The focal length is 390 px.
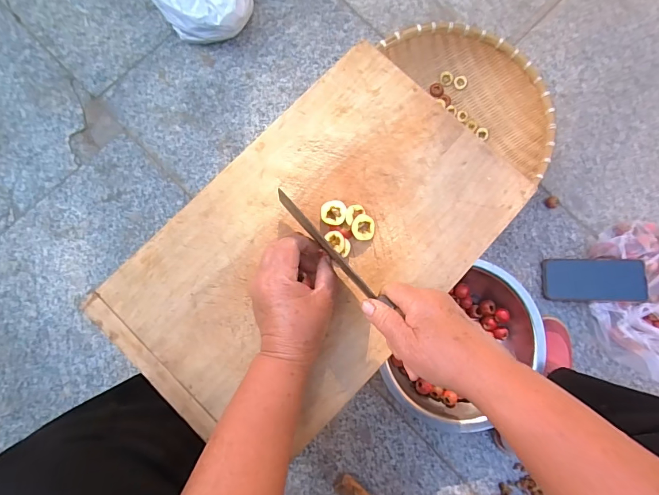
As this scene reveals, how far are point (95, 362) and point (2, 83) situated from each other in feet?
1.985

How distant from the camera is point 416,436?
0.706 m

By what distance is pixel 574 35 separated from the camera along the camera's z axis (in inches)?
32.13

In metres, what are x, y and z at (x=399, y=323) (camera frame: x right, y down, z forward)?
(0.060, 0.065, 0.336)

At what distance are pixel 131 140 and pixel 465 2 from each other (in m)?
0.744

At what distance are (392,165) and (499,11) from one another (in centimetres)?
60.3

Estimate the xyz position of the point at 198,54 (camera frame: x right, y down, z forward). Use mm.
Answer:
(-270, -399, 809)

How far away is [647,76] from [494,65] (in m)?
0.343

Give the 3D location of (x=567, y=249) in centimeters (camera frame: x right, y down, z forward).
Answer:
(46.5, 0.4, 76.3)

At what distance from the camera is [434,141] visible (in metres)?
0.463

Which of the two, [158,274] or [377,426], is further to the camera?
[377,426]

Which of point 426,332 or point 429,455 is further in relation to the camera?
point 429,455

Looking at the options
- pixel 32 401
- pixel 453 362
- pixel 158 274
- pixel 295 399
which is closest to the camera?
pixel 453 362

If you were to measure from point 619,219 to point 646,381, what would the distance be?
1.001 feet

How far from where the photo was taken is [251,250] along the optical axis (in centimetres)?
44.5

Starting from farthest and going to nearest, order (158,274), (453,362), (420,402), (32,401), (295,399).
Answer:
(32,401) > (420,402) > (158,274) > (295,399) > (453,362)

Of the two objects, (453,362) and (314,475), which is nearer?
(453,362)

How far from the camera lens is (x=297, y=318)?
0.366 meters

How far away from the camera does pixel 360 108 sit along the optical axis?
467mm

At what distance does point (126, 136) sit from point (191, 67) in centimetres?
19.5

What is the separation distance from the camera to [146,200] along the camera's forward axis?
2.509ft

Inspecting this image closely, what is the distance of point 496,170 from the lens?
0.462 meters

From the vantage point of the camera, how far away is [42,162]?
78.4 centimetres
